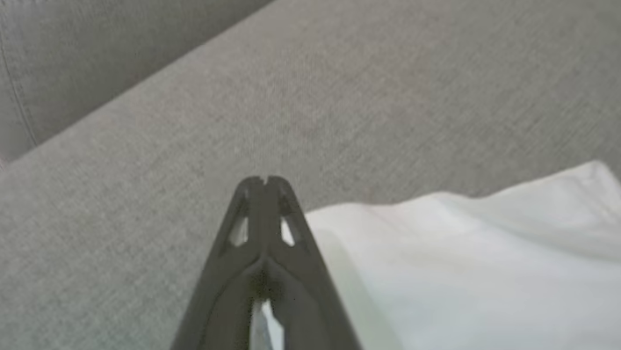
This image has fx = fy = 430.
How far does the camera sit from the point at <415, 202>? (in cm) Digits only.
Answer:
14.3
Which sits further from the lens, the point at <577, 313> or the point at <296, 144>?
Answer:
point at <296, 144>
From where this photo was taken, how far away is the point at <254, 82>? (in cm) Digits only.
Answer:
17.0
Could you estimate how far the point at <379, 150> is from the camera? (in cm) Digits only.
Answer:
15.3
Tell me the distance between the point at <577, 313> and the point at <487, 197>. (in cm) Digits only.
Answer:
4.0
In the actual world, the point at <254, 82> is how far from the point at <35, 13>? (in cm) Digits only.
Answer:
14.2
